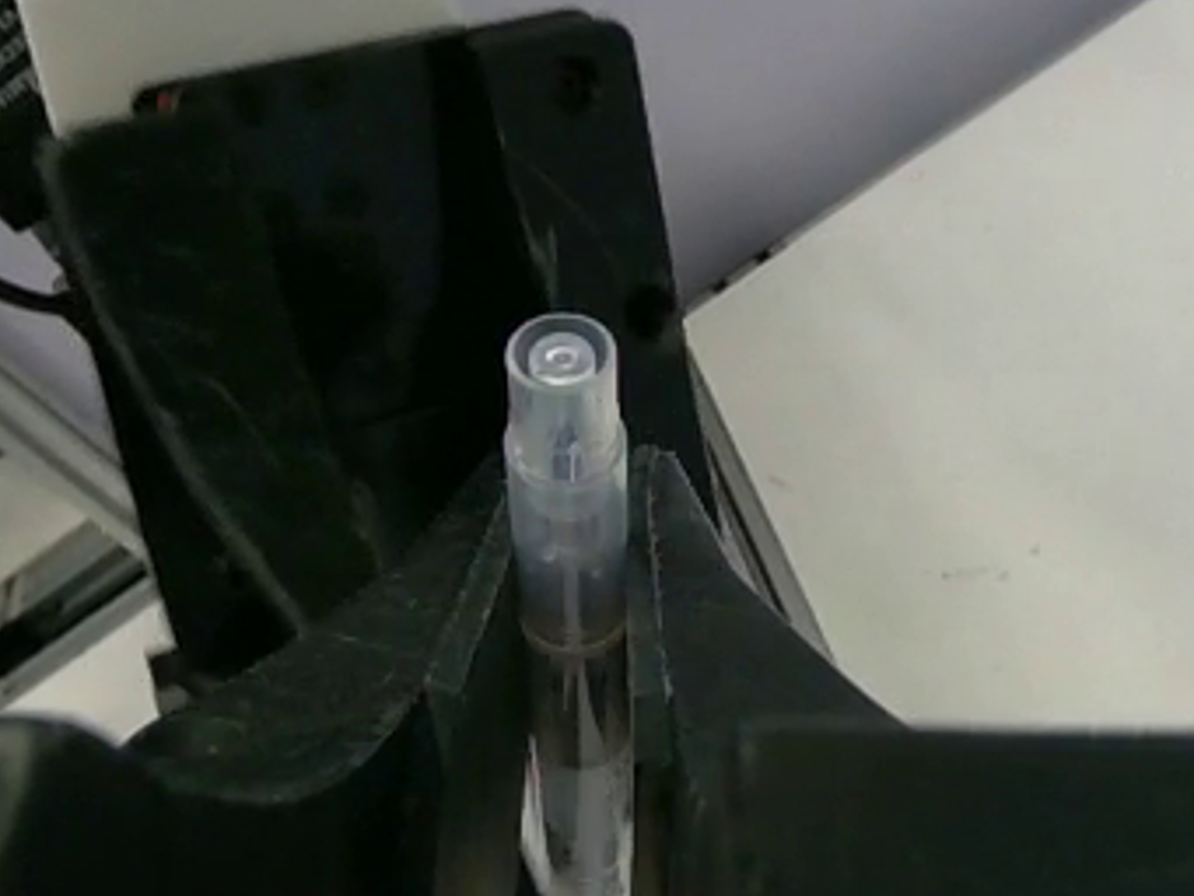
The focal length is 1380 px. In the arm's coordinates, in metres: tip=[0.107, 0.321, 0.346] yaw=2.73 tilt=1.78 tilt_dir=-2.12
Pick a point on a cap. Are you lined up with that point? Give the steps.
Cap: pixel (565, 400)
Going straight down, the gripper lands: below the picture
Gap right in the picture ≈ 0.017 m
Gap up in the picture ≈ -0.023 m, after correcting for the viewing angle (in raw pixels, the point is above the landing spot)
Picture right, in the arm's axes = (cos(yaw), sin(yaw)) = (cos(2.73), sin(2.73)) = (-0.916, 0.400)
Picture up, in the arm's axes = (-sin(yaw), cos(yaw)) = (-0.400, -0.916)
Move = gap right × picture right + gap up × picture up = 0.017 × (-0.916, 0.400) + (-0.023) × (-0.400, -0.916) = (-0.006, 0.028) m
New position = tip + move = (0.107, 0.321) + (-0.006, 0.028) = (0.101, 0.349) m
Distance to move = √((-0.006)² + 0.028²) = 0.029 m
Lined up (within 0.02 m)? 0.029 ≥ 0.02, so no
